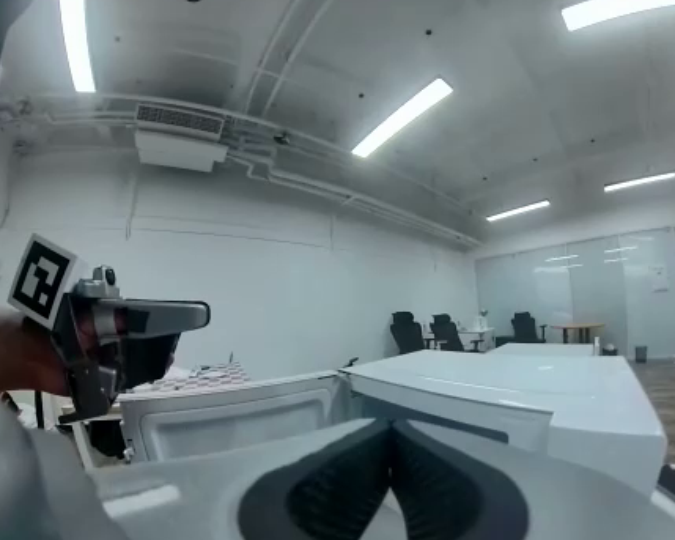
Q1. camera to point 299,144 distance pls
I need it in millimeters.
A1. approx. 3117 mm

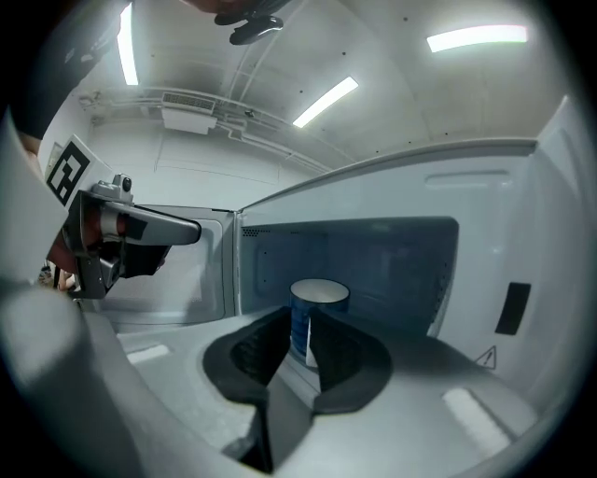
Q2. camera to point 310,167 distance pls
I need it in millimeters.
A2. approx. 3509 mm

